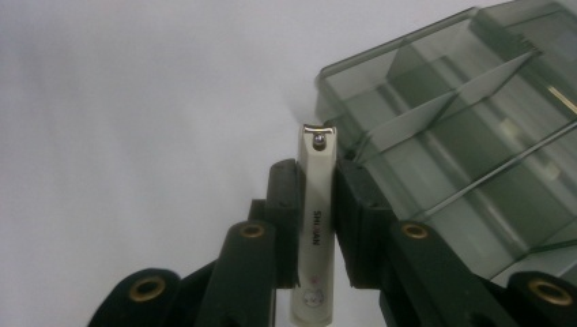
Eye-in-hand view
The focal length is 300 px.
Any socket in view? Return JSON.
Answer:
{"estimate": false}
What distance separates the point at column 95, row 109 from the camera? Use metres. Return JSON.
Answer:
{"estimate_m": 0.205}
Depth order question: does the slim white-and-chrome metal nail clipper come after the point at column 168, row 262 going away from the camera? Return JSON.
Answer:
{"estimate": false}
